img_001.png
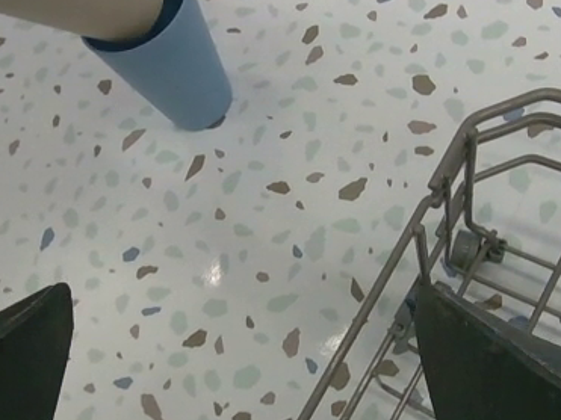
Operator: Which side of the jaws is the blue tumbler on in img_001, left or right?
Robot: Left.
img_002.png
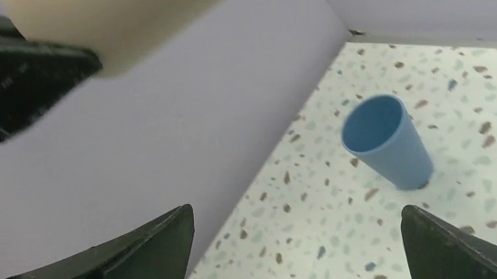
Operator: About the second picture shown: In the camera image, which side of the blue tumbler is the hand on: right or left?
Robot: Left.
